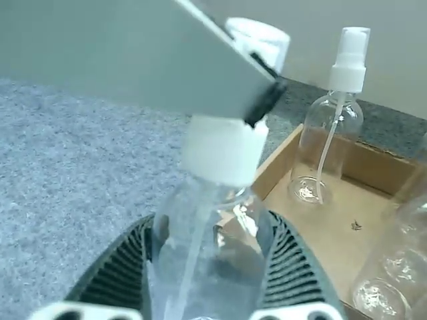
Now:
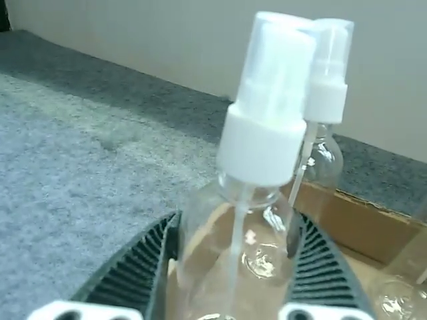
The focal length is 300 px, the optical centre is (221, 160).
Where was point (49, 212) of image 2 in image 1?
[159, 157]
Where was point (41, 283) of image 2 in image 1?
[164, 197]
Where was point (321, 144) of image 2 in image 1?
[348, 106]
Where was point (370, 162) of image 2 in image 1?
[400, 126]
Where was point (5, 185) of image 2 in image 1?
[126, 140]
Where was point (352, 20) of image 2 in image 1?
[388, 5]
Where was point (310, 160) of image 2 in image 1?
[341, 117]
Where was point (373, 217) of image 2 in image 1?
[389, 161]
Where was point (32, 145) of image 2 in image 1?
[136, 113]
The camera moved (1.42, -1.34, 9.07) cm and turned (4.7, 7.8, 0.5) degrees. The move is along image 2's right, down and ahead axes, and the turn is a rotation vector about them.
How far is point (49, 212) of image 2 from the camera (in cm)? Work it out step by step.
In image 1: (159, 157)
Lens distortion: small
Corrected for the turn = (159, 157) rotated by (-4.7, -7.8, -0.5) degrees = (115, 183)
Parallax in x = 115 - 49 = 66 px
Pixels from centre = 115 - 221 = -106 px
Depth = (focal length * move right - pixels from centre * move ahead) / parallax = (300 * 1.42 - (-106) * 9.07) / 66 = (426 - (-961.42)) / 66 = 1387.42 / 66 = 21.0 cm
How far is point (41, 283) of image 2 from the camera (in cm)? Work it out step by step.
In image 1: (164, 197)
Lens distortion: small
Corrected for the turn = (164, 197) rotated by (-4.7, -7.8, -0.5) degrees = (120, 225)
Parallax in x = 120 - 41 = 79 px
Pixels from centre = 120 - 221 = -101 px
Depth = (focal length * move right - pixels from centre * move ahead) / parallax = (300 * 1.42 - (-101) * 9.07) / 79 = (426 - (-916.07)) / 79 = 1342.07 / 79 = 17.0 cm
